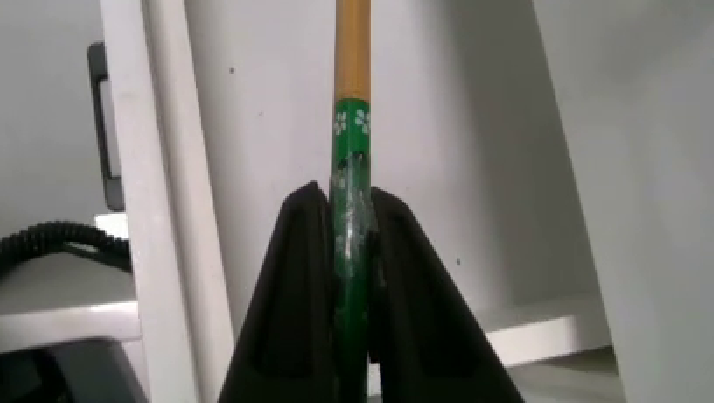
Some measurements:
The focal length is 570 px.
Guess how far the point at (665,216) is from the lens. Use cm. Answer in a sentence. I'd estimate 20.4 centimeters.
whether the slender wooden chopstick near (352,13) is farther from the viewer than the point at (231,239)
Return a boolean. False
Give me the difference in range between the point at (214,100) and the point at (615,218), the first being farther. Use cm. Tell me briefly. Looks like 16.7 centimeters.
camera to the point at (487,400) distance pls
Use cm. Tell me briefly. Roughly 8.2 centimeters.
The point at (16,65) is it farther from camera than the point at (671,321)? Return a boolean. True
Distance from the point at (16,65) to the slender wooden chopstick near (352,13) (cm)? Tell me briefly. 74.2 centimeters
